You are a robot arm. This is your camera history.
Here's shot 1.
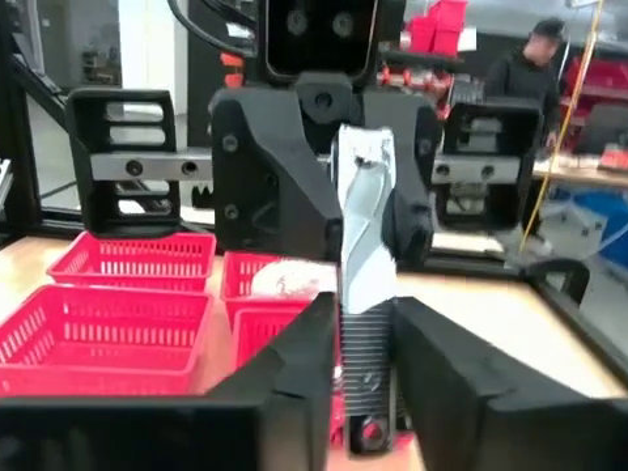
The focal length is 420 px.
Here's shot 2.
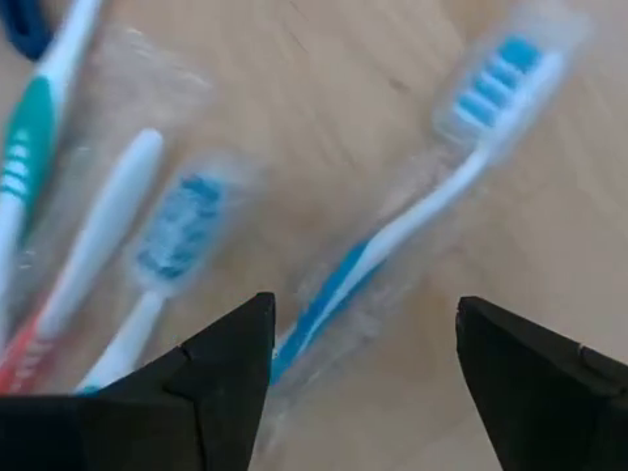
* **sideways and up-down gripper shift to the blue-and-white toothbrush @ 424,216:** Right: 2cm, then up: 2cm.
